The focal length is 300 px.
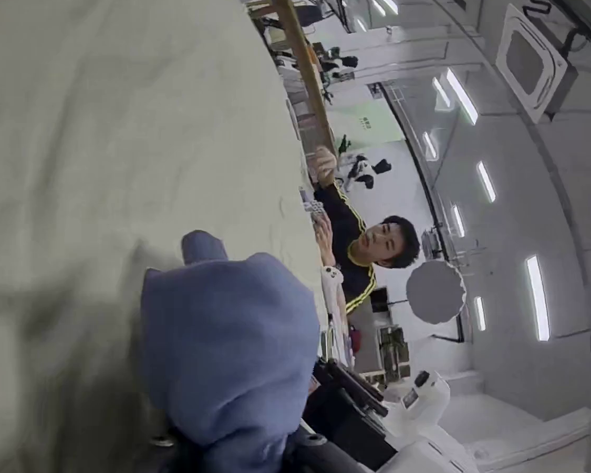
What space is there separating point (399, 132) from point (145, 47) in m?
5.645

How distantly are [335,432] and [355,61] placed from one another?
4880mm

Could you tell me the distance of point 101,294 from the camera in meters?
0.099

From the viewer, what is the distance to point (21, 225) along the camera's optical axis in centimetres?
6.8

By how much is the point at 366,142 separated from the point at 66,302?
552.0cm

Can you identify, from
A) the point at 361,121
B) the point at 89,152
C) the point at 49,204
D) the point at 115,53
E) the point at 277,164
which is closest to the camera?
the point at 49,204

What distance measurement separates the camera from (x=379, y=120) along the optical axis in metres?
5.316

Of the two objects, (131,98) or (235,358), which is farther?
(131,98)

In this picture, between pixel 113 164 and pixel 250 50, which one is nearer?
pixel 113 164

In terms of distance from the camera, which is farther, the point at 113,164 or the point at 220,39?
the point at 220,39

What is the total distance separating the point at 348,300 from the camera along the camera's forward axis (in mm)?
1119

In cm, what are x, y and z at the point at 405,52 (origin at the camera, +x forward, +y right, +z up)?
(598.9, 269.0, 427.0)

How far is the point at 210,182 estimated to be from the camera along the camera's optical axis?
9.08 inches

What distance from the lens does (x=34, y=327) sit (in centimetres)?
6.5

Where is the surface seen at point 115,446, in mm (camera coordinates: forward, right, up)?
(81, -68, -82)

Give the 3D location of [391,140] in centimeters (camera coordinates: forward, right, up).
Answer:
(509.4, 172.9, 171.7)

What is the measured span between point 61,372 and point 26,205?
0.059 metres

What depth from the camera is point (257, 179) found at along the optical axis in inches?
14.75

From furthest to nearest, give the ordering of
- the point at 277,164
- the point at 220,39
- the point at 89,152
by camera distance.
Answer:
the point at 277,164
the point at 220,39
the point at 89,152

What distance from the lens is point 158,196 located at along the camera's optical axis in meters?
0.155

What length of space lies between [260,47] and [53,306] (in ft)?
3.063

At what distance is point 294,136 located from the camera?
0.955 m

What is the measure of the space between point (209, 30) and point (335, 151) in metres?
2.243
